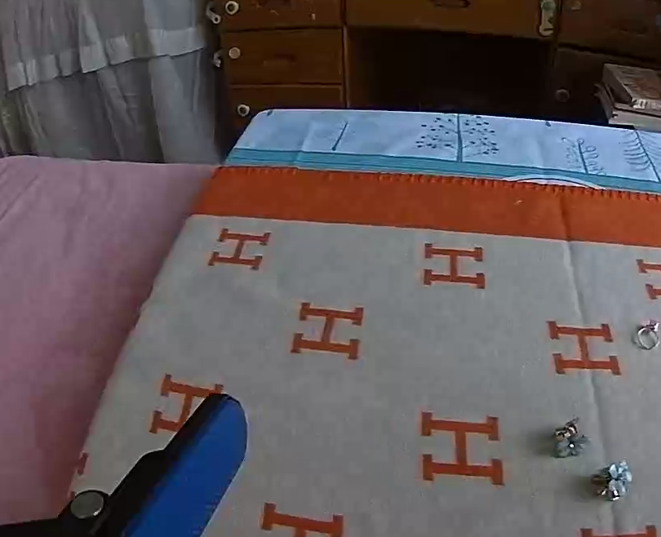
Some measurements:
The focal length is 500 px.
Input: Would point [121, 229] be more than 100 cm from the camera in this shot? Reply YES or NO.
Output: NO.
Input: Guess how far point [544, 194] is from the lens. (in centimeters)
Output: 42.0 cm.
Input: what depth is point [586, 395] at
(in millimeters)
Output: 279 mm.
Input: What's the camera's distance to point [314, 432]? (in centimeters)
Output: 29.2 cm.
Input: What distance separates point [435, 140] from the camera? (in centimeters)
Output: 50.4 cm.
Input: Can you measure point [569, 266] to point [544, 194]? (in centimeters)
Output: 9.2 cm.
